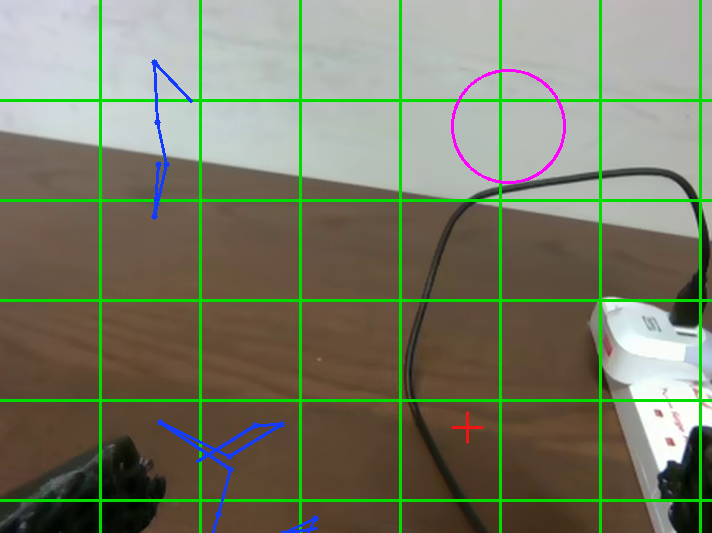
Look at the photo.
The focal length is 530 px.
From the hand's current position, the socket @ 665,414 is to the right.
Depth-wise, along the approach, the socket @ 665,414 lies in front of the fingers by 18.5 cm.
